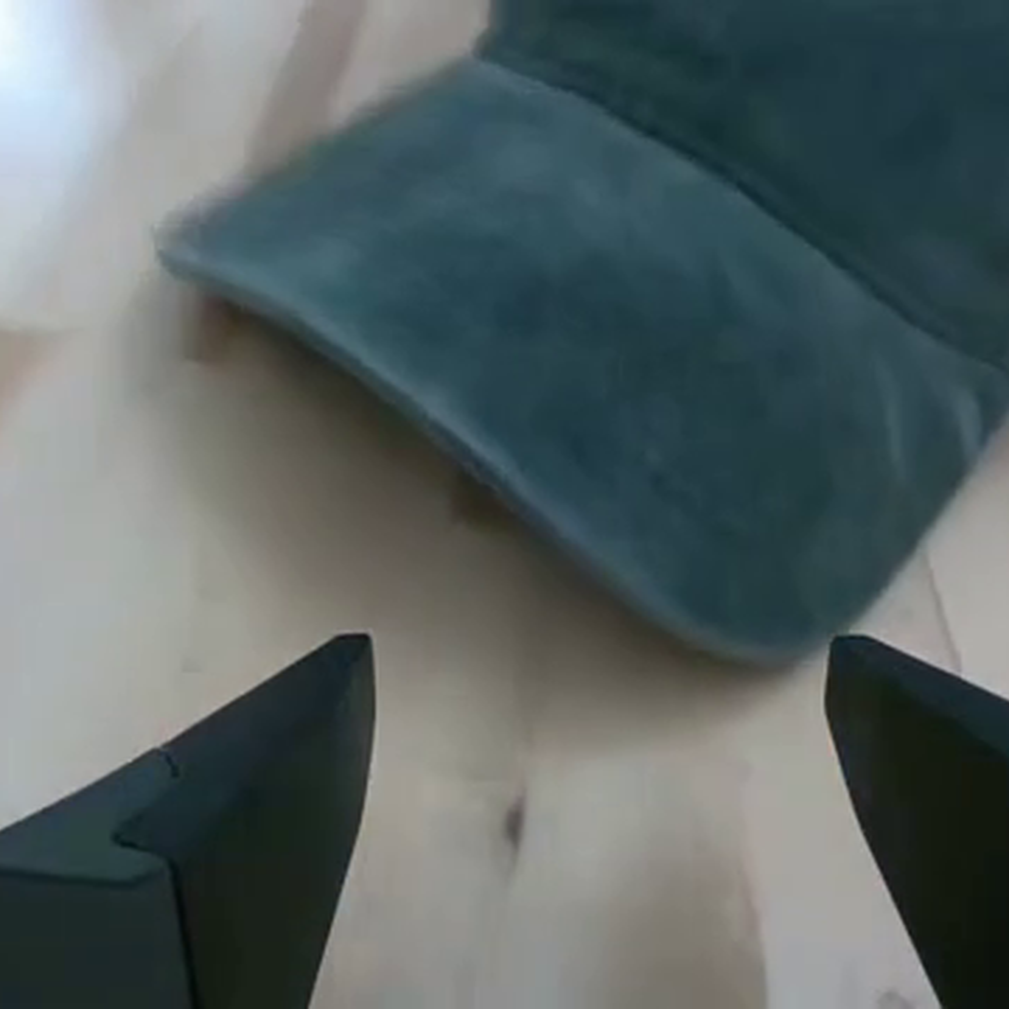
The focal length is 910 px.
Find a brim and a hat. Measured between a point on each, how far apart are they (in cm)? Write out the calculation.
Brim: at (654, 365), depth ≈ 13.2 cm
Hat: at (710, 253), depth ≈ 14.5 cm
Offset across the image ≈ 2.3 cm
Depth offset = 14.5 - 13.2 = 1.3 cm
Straight-line distance = √(offset across the image² + depth offset²) = √(2.3² + 1.3²) = 2.6 cm
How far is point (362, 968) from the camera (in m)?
0.11
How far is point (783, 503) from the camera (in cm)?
14.0
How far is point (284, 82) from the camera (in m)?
0.23
